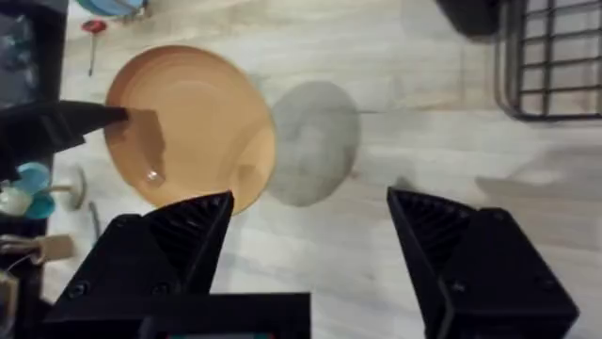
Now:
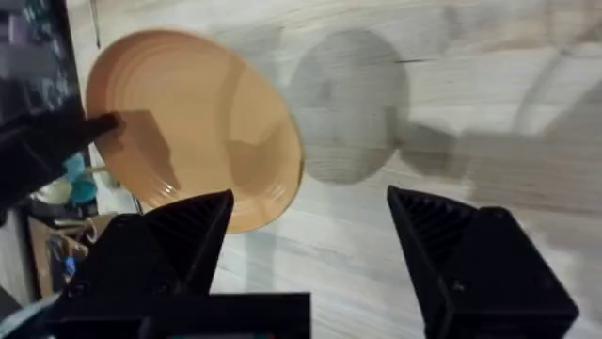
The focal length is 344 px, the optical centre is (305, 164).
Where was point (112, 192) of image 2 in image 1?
[68, 214]
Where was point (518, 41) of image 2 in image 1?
[442, 105]
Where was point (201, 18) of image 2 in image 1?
hidden
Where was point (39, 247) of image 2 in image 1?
out of view
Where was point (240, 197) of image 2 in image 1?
hidden
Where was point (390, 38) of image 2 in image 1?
[352, 93]
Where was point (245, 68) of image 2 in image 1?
[248, 85]
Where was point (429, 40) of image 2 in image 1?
[381, 97]
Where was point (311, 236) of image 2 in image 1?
[269, 258]
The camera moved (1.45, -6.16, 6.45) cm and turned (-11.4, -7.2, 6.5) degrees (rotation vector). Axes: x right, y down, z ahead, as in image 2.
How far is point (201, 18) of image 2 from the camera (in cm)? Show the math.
Same point in image 1: hidden, so can't triangulate
Depth by eye ≈ 52.0 cm
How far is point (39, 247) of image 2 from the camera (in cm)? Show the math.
Same point in image 1: out of view, so can't triangulate
Depth by eye ≈ 162.8 cm
